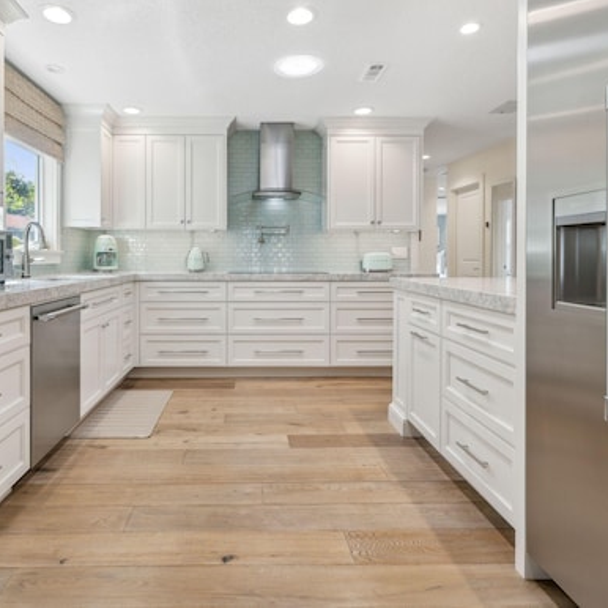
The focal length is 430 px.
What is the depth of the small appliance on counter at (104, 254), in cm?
414.8
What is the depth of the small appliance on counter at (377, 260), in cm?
422.3
